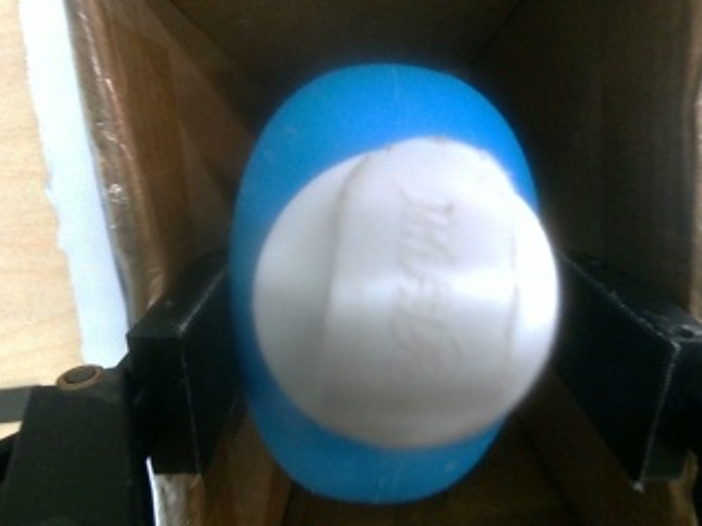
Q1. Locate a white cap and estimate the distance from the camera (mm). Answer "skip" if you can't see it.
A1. 400,296, 68 millimeters

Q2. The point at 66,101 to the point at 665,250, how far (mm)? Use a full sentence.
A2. The point at 665,250 lies at a distance from the point at 66,101 of about 267 millimeters.

